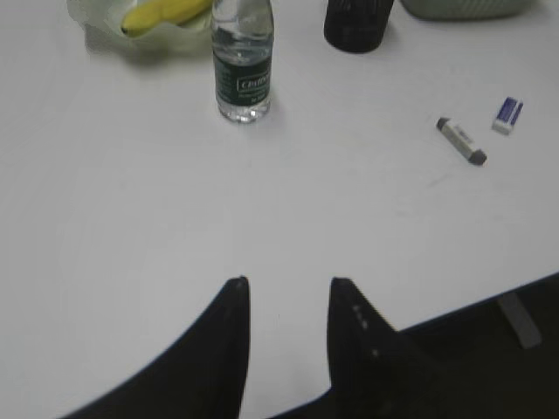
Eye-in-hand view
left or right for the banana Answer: Left.
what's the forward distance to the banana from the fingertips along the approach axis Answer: 40.3 centimetres.
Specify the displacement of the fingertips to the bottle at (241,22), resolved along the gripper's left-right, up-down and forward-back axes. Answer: Left 3.7 centimetres, up 8.0 centimetres, forward 30.2 centimetres.
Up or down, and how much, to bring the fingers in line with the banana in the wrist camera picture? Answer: Up 8.8 centimetres.
